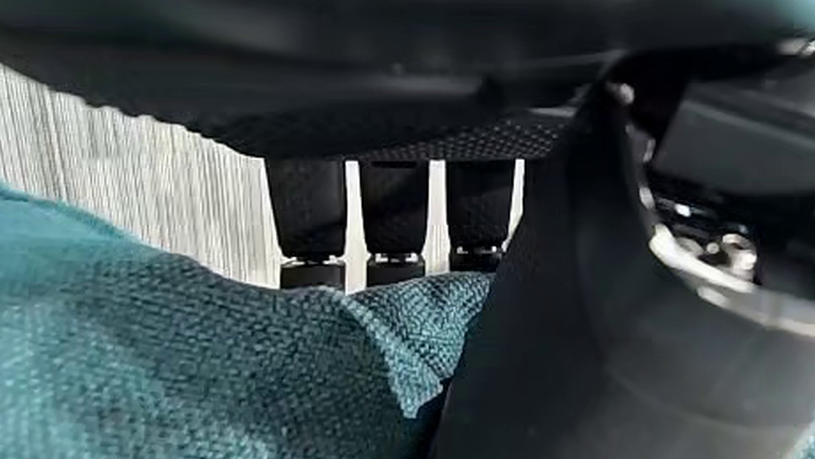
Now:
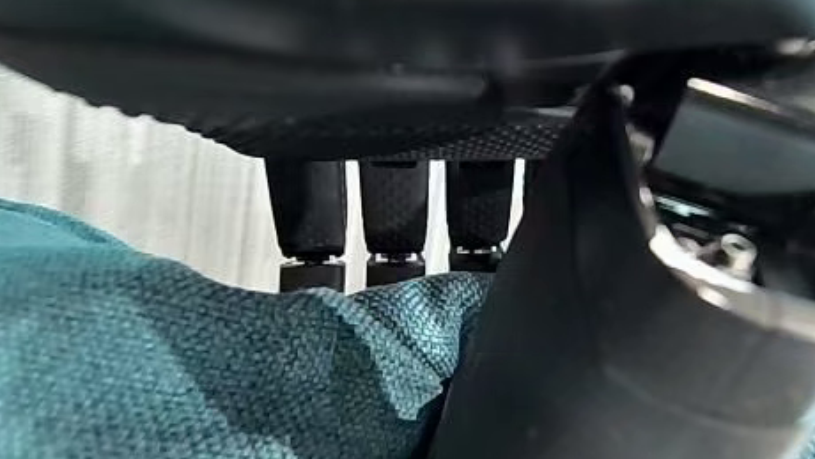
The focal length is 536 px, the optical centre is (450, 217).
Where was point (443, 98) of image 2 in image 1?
on the gripper
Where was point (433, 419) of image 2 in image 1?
on the gripper
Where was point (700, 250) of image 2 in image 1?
on the gripper
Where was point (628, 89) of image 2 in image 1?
on the gripper
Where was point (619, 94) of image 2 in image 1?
on the gripper
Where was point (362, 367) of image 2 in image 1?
moved
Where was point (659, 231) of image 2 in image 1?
on the gripper
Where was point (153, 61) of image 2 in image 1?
on the gripper
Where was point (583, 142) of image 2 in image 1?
on the gripper
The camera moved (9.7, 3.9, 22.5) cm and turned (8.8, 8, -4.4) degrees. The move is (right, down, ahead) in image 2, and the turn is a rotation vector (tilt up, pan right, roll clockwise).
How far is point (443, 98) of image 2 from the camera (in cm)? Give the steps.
In image 1: it moves with the camera, so can't triangulate
Depth ≈ 6.7 cm
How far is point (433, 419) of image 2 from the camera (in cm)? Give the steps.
In image 1: it moves with the camera, so can't triangulate
Depth ≈ 7.9 cm
